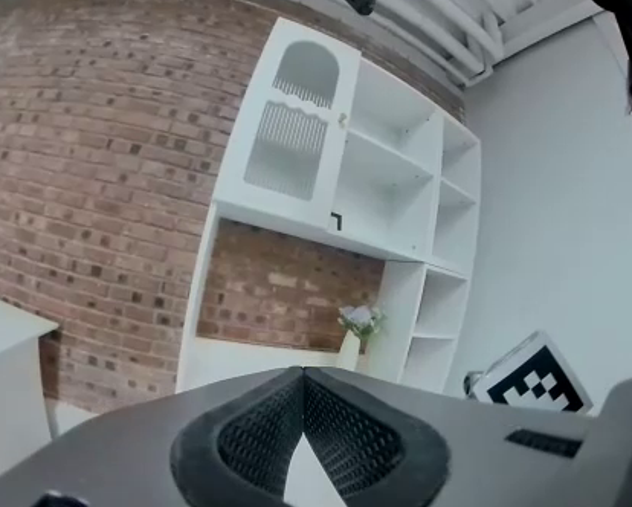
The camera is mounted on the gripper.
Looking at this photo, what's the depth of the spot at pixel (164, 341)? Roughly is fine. About 0.72 meters
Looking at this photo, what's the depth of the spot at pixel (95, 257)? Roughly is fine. About 0.62 meters
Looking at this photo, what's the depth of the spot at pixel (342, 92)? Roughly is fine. About 0.61 meters
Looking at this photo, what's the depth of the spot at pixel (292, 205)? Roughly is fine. About 0.56 meters
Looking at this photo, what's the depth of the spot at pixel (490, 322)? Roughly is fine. About 1.05 meters
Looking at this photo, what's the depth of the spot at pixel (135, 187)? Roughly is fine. About 0.67 meters
